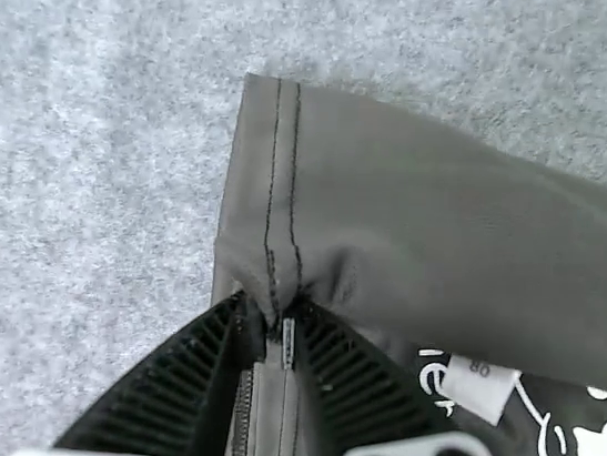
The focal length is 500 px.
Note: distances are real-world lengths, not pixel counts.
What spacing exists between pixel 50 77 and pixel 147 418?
0.137m

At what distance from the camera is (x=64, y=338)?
196 millimetres

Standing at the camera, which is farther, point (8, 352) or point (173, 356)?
point (8, 352)

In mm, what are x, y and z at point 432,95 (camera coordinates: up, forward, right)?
(47, 182, 46)

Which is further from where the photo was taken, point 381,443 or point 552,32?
point 552,32

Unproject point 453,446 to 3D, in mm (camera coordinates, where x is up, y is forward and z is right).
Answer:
(-33, 77, 22)

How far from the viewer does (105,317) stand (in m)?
0.194

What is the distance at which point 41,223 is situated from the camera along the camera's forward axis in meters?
0.184

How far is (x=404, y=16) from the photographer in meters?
0.175

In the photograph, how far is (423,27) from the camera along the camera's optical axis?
0.177m

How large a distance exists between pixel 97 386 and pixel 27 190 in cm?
8.2

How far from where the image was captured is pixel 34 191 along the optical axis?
0.596 feet

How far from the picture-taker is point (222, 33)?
17.3 cm

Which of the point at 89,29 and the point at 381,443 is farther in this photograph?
the point at 89,29

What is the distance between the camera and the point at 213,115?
17.9 centimetres

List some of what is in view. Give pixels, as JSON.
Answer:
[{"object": "small white sewn-in label", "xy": [478, 381]}]

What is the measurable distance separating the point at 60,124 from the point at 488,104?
0.501 feet

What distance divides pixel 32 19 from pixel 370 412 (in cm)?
16.7
